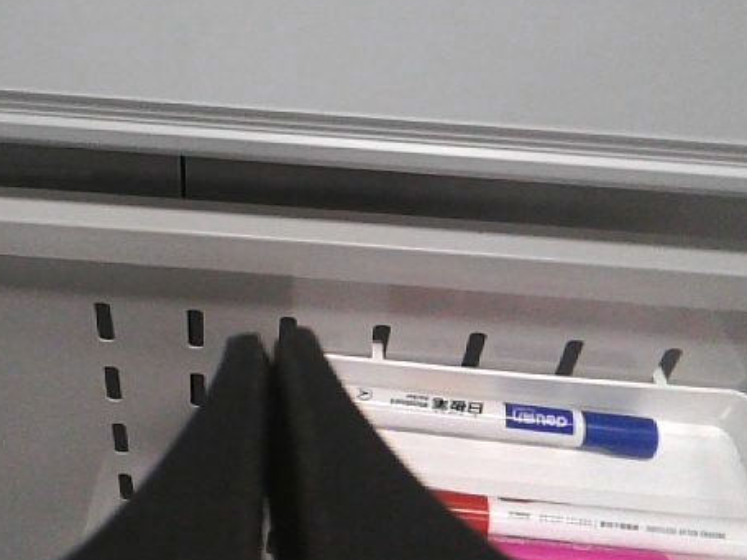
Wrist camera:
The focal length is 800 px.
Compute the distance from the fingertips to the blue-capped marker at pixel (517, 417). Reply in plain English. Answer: It's 25.5 cm.
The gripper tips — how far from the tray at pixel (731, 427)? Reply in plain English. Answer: That's about 30.2 cm.
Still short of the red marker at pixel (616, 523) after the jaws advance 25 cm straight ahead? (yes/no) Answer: no
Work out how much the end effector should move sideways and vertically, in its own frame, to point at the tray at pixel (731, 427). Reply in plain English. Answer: You'd move 19.2 cm to the right and 14.8 cm down.
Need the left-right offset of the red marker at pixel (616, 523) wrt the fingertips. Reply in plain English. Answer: 12.7 cm to the right.
